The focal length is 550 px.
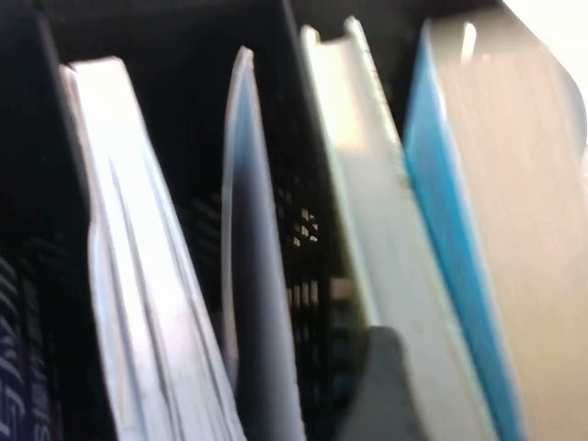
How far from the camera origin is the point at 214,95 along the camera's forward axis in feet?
0.760

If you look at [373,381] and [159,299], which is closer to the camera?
[373,381]

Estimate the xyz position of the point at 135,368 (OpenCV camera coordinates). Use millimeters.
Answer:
(-34, 31, 123)

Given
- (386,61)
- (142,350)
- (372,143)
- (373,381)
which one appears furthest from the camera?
(386,61)

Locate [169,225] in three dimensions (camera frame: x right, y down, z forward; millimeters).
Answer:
(-31, -1, 143)

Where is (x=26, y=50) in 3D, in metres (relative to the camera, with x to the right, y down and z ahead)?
(-0.084, -0.056, 0.177)

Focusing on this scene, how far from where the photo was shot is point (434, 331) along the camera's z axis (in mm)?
147

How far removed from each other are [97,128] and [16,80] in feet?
0.186

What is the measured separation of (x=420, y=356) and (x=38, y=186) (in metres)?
0.179

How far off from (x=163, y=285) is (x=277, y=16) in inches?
4.22

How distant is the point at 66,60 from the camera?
187mm

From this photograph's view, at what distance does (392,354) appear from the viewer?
0.314 ft

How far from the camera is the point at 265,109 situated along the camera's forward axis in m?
0.217

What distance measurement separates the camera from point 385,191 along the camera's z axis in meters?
0.170

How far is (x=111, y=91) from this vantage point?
161mm

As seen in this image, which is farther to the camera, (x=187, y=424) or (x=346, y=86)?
(x=346, y=86)

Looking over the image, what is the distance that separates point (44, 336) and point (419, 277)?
19.1 cm

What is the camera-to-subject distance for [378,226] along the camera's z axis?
16.3cm

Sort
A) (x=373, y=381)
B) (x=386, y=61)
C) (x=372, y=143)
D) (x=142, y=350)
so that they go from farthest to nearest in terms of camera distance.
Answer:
(x=386, y=61) → (x=372, y=143) → (x=142, y=350) → (x=373, y=381)

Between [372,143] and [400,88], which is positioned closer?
[372,143]

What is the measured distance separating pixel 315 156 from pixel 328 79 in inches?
1.16

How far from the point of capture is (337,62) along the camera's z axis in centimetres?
19.4

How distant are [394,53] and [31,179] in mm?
168
